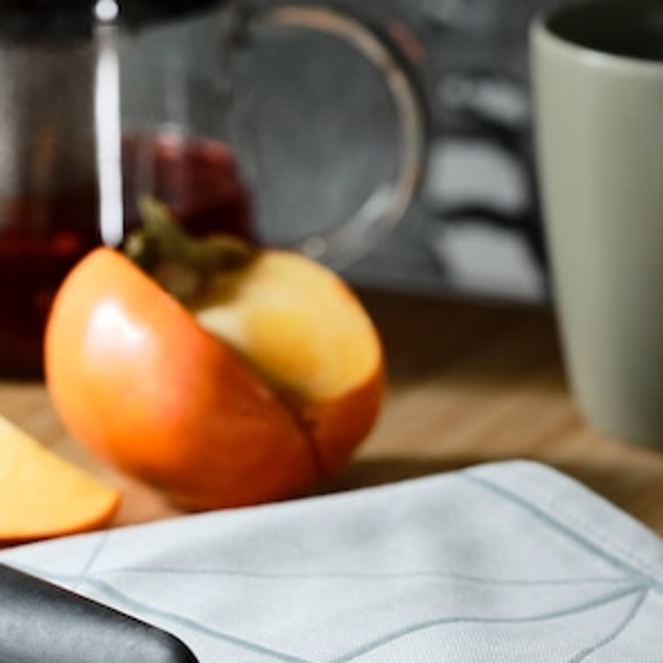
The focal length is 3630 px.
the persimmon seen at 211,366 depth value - 0.861 meters
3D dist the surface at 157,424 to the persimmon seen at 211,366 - 0.020 meters
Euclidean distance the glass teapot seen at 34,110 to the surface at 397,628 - 0.240 meters
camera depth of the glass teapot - 0.954 meters
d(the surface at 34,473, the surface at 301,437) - 0.065 meters
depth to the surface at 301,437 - 0.881 meters
